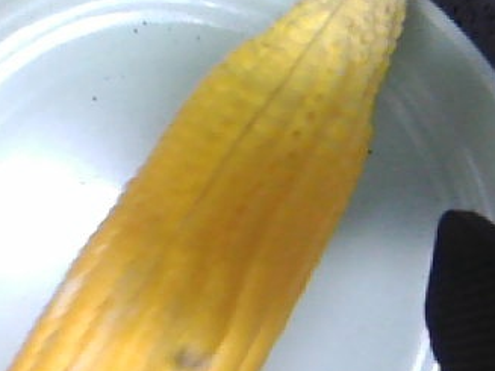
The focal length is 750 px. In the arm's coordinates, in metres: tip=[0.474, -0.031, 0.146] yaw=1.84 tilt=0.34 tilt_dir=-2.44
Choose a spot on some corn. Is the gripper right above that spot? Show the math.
Corn: pixel (146, 350)
Going straight down, the gripper lands at: (201, 235)
Error right in the image ≈ -0.009 m
Error up in the image ≈ -0.021 m
Image right, in the arm's axes = (cos(yaw), sin(yaw)) = (cos(1.84), sin(1.84)) = (-0.266, 0.964)
Image up, in the arm's axes = (-sin(yaw), cos(yaw)) = (-0.964, -0.266)
Move = error right × image right + error up × image up = -0.009 × (-0.266, 0.964) + (-0.021) × (-0.964, -0.266) = (0.023, -0.003) m
Target = tip + move = (0.474, -0.031) + (0.023, -0.003) = (0.497, -0.034) m
Length of the move = √(0.023² + (-0.003)²) = 0.023 m
Lined up (within 0.02 m)? 0.023 ≥ 0.02, so no
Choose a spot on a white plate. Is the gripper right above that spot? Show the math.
White plate: pixel (8, 84)
Going straight down, the gripper lands at: (201, 235)
Error right in the image ≈ -0.060 m
Error up in the image ≈ 0.022 m
Image right, in the arm's axes = (cos(yaw), sin(yaw)) = (cos(1.84), sin(1.84)) = (-0.266, 0.964)
Image up, in the arm's axes = (-sin(yaw), cos(yaw)) = (-0.964, -0.266)
Move = error right × image right + error up × image up = -0.060 × (-0.266, 0.964) + 0.022 × (-0.964, -0.266) = (-0.005, -0.064) m
Target = tip + move = (0.474, -0.031) + (-0.005, -0.064) = (0.469, -0.095) m
Length of the move = √((-0.005)² + (-0.064)²) = 0.064 m
Lined up (within 0.02 m)? 0.064 ≥ 0.02, so no
